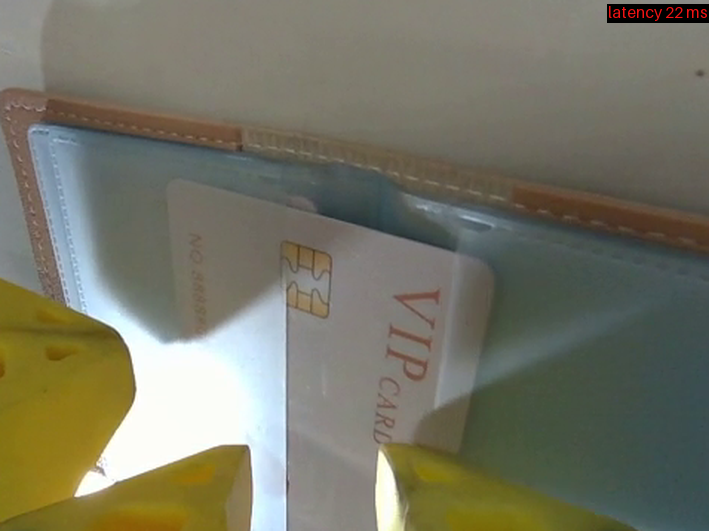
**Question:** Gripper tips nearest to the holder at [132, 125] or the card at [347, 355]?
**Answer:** the card

